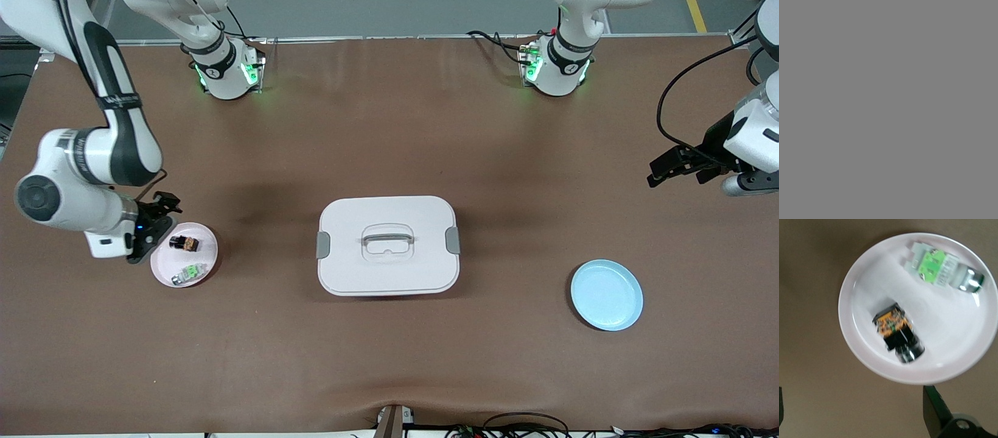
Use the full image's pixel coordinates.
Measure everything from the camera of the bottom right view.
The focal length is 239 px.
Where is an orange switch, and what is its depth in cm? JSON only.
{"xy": [897, 332], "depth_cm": 27.5}
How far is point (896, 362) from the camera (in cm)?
31.3
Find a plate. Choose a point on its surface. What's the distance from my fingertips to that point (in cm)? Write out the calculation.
Where the fingertips would meet: at (852, 390), depth: about 16.4 cm
Plate: at (867, 293), depth: about 29.6 cm
Ahead = object depth - fingertip depth = 29.6 - 16.4 = 13.2 cm
Right of the fingertips: about 0.9 cm
Down from the fingertips: about -7.2 cm
Total distance = sqrt(ahead^2 + right^2 + down^2) = sqrt(13.2^2 + 0.9^2 + (-7.2)^2) = 15.1 cm
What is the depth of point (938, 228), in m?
0.264
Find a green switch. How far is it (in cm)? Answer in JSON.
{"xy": [940, 269], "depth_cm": 24.7}
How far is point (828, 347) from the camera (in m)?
0.329
